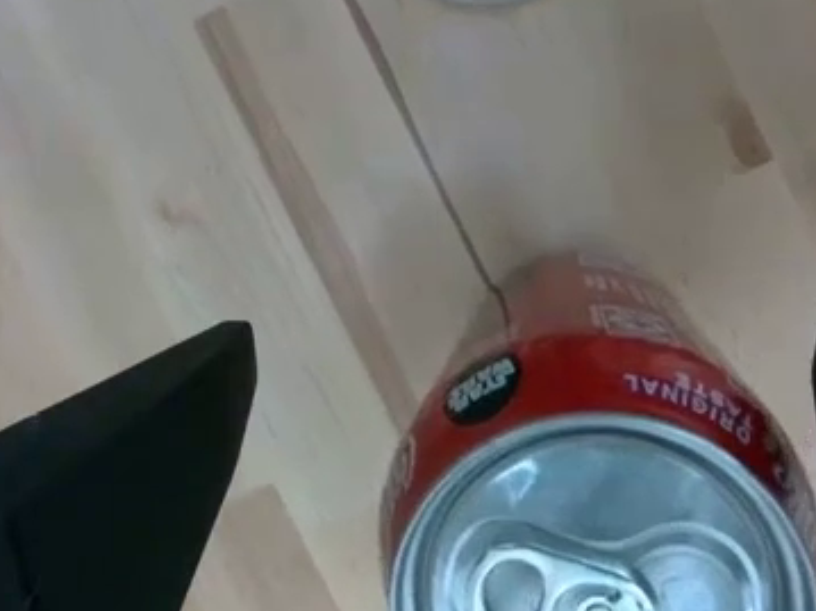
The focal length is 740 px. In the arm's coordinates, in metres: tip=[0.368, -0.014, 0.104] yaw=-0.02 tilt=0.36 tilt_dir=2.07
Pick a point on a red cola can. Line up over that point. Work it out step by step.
Red cola can: at (603, 509)
Where the gripper would land: (543, 362)
Offset right in the picture: about 0.009 m
Offset up in the picture: about -0.015 m
Picture right, in the arm's axes = (cos(yaw), sin(yaw)) = (cos(-0.02), sin(-0.02)) = (1.000, -0.020)
Picture up, in the arm's axes = (-sin(yaw), cos(yaw)) = (0.020, 1.000)
Move = offset right * picture right + offset up * picture up = 0.009 * (1.000, -0.020) + (-0.015) * (0.020, 1.000) = (0.009, -0.015) m
Goal = tip + move = (0.368, -0.014) + (0.009, -0.015) = (0.377, -0.029) m
Length of the move = sqrt(0.009^2 + (-0.015)^2) = 0.017 m
Lined up already (within 0.02 m)? 0.017 < 0.02, so yes
